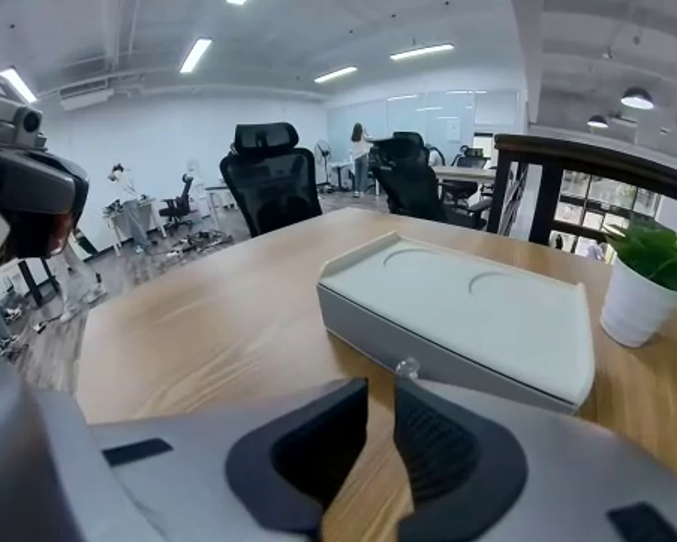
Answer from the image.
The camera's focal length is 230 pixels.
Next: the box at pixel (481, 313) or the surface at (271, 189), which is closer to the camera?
the box at pixel (481, 313)
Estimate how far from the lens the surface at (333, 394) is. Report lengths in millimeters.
approximately 87 mm
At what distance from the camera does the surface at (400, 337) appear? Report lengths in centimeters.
approximately 17 cm
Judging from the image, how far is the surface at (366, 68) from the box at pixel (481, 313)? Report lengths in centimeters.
approximately 669 cm
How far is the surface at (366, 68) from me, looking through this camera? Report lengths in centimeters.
approximately 447 cm
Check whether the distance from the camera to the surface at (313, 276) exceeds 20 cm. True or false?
true
